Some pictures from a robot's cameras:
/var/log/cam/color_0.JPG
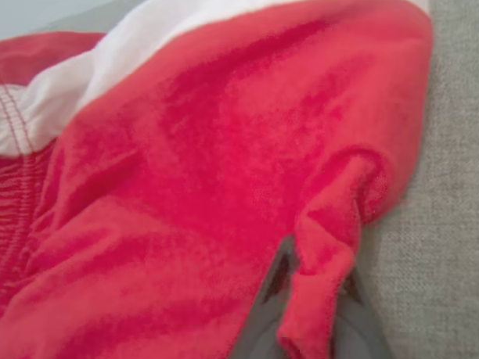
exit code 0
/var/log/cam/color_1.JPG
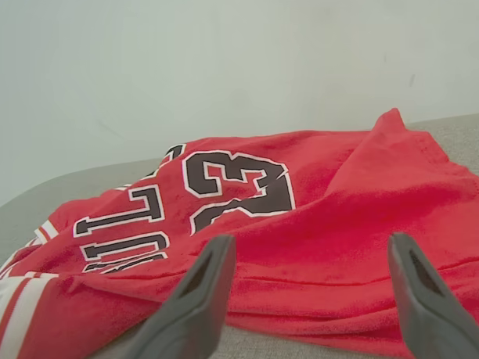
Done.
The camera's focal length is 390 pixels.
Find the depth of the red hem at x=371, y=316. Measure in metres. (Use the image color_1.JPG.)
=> ~0.158 meters
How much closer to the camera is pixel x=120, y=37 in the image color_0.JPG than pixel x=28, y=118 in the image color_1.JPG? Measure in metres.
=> 0.729 meters
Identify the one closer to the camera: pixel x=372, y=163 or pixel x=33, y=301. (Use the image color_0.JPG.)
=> Pixel x=372, y=163
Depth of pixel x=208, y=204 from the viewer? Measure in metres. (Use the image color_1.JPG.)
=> ~0.289 meters
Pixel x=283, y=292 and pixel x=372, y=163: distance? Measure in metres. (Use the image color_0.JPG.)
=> ~0.040 meters
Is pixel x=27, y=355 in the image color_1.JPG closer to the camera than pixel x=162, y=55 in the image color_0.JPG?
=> No
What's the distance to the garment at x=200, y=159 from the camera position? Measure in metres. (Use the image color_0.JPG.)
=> ~0.119 meters
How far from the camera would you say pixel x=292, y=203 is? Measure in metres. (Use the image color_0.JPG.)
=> ~0.102 meters
